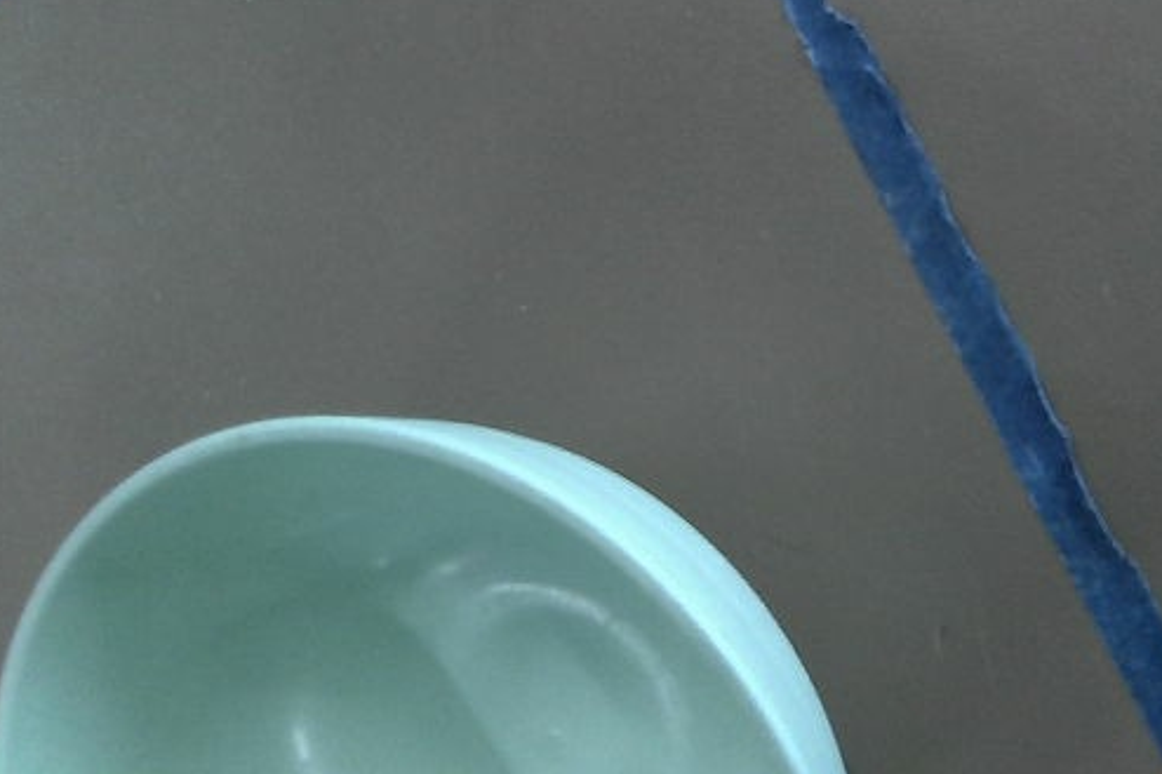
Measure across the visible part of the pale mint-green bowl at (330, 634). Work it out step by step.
Real size ~ 11.6 cm
Opposite edges: (17, 635), (782, 635)
Apparent size = 782 - 17 = 765 px
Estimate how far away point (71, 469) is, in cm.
23.0
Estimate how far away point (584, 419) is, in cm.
19.4
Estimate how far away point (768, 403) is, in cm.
18.4
